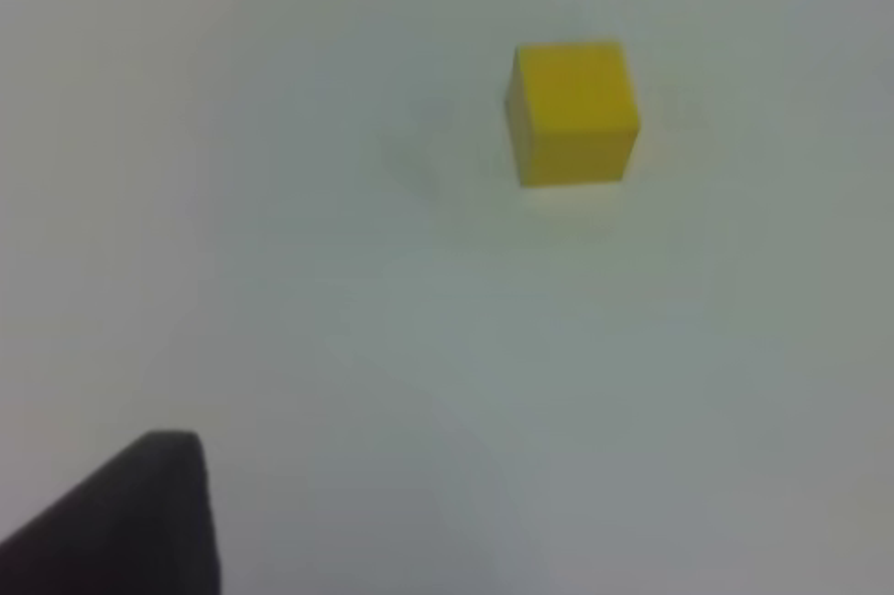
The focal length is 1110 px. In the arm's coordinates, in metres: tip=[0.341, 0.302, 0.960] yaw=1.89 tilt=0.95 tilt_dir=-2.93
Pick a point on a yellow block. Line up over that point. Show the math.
Yellow block: pixel (572, 112)
Going straight down, the gripper lands: below the picture
Offset right in the picture ≈ 0.032 m
Offset up in the picture ≈ 0.185 m
Picture right, in the arm's axes = (cos(yaw), sin(yaw)) = (cos(1.89), sin(1.89)) = (-0.314, 0.949)
Picture up, in the arm's axes = (-sin(yaw), cos(yaw)) = (-0.949, -0.314)
Move = offset right × picture right + offset up × picture up = 0.032 × (-0.314, 0.949) + 0.185 × (-0.949, -0.314) = (-0.186, -0.028) m
Goal = tip + move = (0.341, 0.302) + (-0.186, -0.028) = (0.155, 0.274) m
Distance to move = √((-0.186)² + (-0.028)²) = 0.188 m
Lined up to begin with (within 0.02 m)? 0.188 ≥ 0.02, so no
